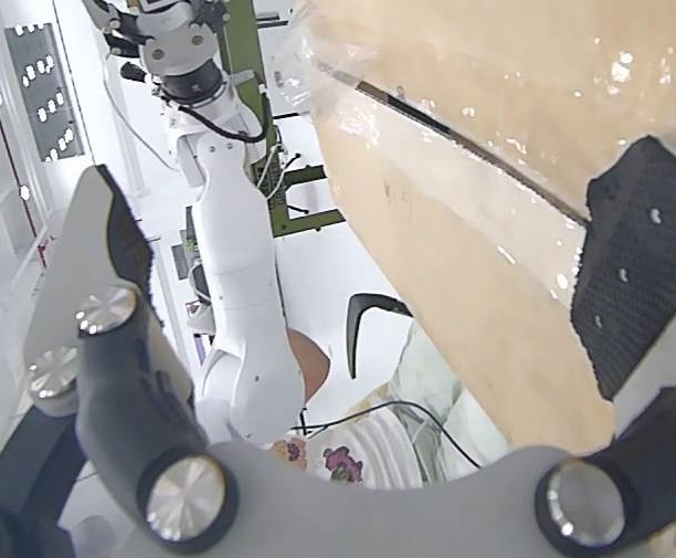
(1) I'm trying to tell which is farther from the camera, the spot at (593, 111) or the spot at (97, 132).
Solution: the spot at (97, 132)
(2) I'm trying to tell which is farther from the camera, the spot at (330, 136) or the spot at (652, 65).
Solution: the spot at (330, 136)
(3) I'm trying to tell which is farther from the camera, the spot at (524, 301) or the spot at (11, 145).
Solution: the spot at (11, 145)
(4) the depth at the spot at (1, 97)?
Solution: 673.8 centimetres
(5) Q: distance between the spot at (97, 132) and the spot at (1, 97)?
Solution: 131.1 centimetres
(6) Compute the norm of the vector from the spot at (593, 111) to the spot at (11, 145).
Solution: 827.4 centimetres
